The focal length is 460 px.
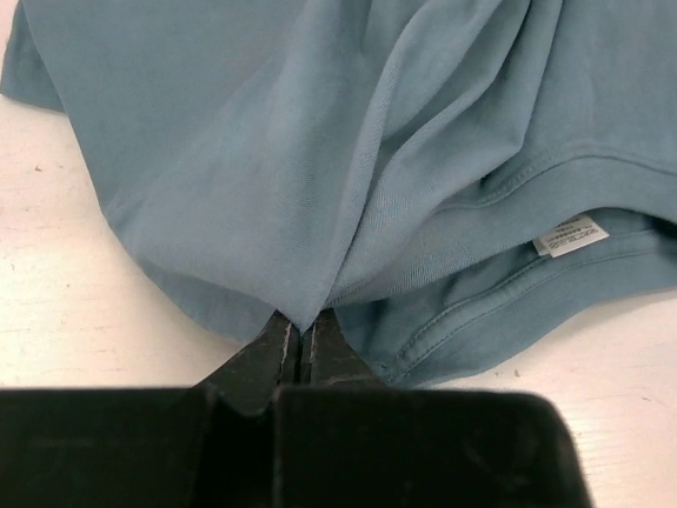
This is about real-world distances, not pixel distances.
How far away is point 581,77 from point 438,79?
68 millimetres

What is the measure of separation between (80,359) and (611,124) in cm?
26.5

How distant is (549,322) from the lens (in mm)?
206

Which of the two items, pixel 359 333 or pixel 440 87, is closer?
pixel 440 87

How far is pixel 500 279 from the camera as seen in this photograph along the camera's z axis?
20.2cm

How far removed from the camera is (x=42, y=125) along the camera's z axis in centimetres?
25.0

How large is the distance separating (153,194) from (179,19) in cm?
10.2

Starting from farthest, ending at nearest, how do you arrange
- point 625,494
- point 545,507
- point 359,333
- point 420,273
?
point 625,494 > point 359,333 > point 420,273 > point 545,507

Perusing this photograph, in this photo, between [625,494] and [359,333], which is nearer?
[359,333]

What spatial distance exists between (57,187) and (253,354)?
8.10 inches

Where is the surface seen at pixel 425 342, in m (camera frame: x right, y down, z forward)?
(0.037, 0.037, 0.196)

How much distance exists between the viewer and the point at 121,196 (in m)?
0.216

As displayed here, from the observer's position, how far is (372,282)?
15.2cm

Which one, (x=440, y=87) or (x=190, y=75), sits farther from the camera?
(x=190, y=75)

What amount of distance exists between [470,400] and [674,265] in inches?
9.05

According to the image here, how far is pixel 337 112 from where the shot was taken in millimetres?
162

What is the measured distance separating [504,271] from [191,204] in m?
0.134

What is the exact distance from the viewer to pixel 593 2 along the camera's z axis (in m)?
0.191

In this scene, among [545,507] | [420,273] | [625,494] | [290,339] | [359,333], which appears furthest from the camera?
[625,494]

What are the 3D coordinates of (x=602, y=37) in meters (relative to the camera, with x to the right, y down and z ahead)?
(0.109, -0.090, 0.193)

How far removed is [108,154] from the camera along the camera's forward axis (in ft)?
0.732

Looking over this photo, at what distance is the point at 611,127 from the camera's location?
0.191 m

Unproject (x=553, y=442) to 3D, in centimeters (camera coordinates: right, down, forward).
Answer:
(1.5, 1.3, 3.2)
